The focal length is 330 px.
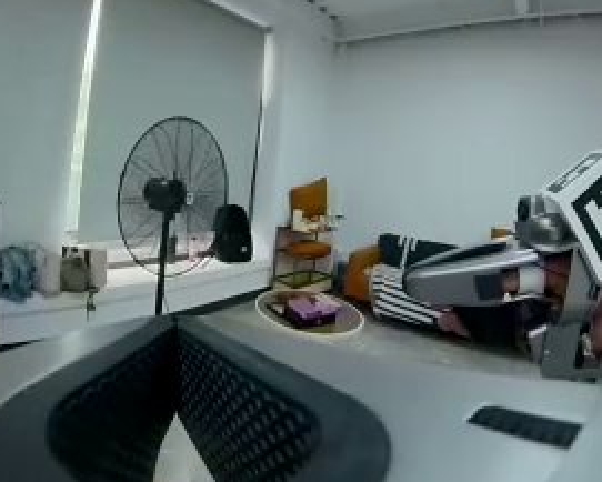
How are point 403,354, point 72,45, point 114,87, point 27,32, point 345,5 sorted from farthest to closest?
1. point 345,5
2. point 403,354
3. point 114,87
4. point 72,45
5. point 27,32

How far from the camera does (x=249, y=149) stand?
9.519 feet

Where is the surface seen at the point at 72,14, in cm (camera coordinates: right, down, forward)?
(-124.7, -127.7, 130.8)

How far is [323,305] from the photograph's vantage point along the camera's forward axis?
1.840 meters

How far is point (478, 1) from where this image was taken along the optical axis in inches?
105.54

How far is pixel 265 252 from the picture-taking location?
3110mm

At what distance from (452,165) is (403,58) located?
118.0 cm

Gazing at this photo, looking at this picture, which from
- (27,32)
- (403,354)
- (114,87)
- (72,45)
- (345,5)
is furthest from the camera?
(345,5)

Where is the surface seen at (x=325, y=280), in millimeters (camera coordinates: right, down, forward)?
(244, 396, 3527)

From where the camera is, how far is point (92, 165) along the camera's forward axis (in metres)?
1.708

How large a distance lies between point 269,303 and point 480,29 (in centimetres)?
319.9

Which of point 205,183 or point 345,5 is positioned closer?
point 205,183

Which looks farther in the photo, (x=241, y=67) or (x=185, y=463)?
(x=241, y=67)

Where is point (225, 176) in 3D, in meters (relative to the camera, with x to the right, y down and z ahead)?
(-0.343, -0.294, 1.527)

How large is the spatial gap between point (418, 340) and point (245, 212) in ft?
5.832

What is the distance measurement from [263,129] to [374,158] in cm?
124.9

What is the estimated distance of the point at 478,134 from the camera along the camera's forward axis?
3.108 metres

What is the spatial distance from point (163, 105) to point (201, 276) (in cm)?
130.4

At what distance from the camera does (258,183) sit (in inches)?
119.18

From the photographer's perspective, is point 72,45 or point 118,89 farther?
point 118,89

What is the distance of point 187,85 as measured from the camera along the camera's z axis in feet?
7.070

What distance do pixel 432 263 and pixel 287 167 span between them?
287.5 centimetres

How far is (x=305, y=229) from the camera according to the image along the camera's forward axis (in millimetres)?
3130
